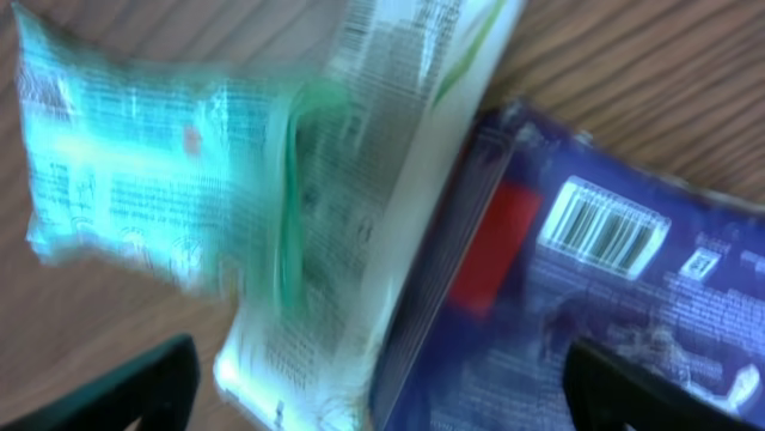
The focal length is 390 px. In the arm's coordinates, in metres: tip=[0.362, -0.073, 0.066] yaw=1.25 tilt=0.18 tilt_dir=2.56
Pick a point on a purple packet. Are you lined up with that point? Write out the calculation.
Purple packet: at (598, 275)
Spot straight below the gripper: (374, 293)
Offset right in the image: about 0.066 m
Offset up in the image: about 0.011 m
Image right, in the arm's axes = (cos(yaw), sin(yaw)) = (cos(1.25), sin(1.25)) = (0.315, 0.949)
Image up, in the arm's axes = (-sin(yaw), cos(yaw)) = (-0.949, 0.315)
Move = offset right * image right + offset up * image up = 0.066 * (0.315, 0.949) + 0.011 * (-0.949, 0.315) = (0.010, 0.066) m
Target = tip + move = (0.362, -0.073) + (0.010, 0.066) = (0.372, -0.007) m
Length of the move = sqrt(0.010^2 + 0.066^2) = 0.067 m
Lined up (within 0.02 m)? 0.067 >= 0.02, so no
